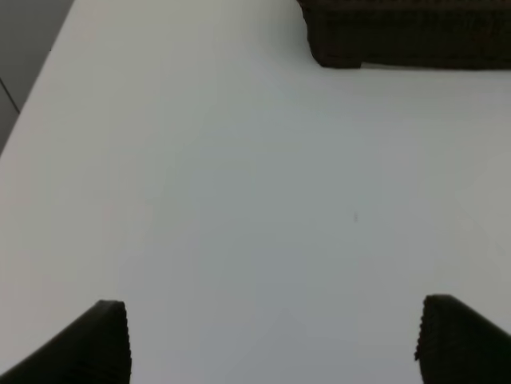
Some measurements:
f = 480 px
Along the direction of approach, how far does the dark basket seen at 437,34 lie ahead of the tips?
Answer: 0.336 m
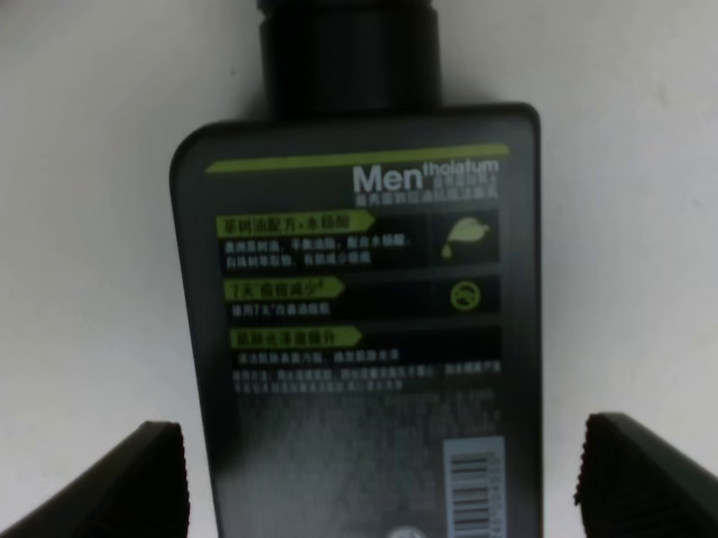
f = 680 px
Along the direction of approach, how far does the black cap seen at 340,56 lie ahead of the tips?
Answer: 0.013 m
